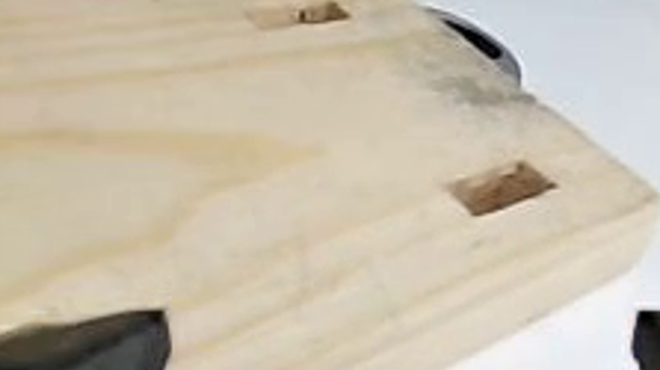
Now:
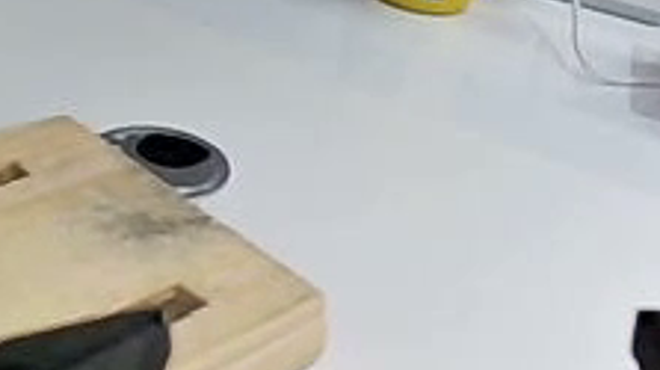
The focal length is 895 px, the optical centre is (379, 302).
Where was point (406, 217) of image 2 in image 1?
out of view
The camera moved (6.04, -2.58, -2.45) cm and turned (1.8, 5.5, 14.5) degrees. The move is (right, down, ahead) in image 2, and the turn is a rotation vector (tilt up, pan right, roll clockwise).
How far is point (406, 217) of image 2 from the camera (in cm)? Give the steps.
In image 1: out of view, so can't triangulate
Depth ≈ 36.7 cm
